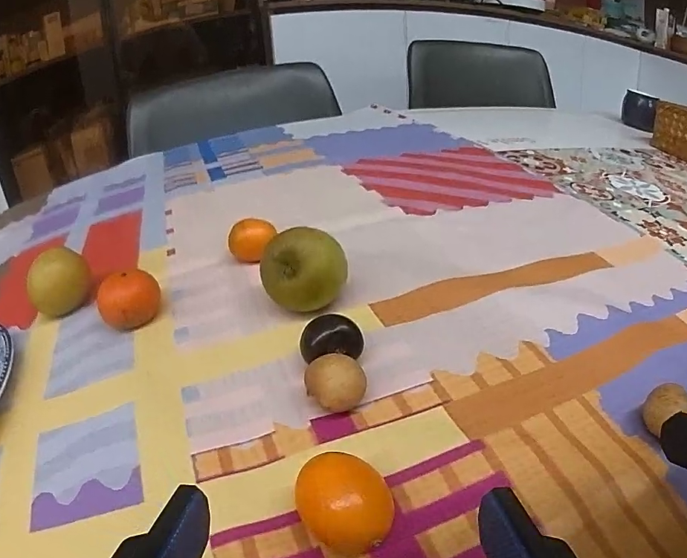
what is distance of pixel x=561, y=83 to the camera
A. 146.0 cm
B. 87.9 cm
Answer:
A
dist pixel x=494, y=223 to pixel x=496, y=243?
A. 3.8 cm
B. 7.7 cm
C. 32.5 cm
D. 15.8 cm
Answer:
A
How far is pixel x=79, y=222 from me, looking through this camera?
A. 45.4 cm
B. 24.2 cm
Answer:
A
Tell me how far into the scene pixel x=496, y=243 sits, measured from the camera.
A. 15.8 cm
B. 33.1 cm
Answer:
B
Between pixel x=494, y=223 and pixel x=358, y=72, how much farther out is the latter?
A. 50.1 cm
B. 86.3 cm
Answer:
B
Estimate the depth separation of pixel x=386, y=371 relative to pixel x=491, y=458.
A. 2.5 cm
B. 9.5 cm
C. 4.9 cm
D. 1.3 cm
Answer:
C
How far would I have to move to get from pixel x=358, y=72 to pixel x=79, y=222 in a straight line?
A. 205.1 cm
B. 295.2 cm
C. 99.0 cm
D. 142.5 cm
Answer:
C
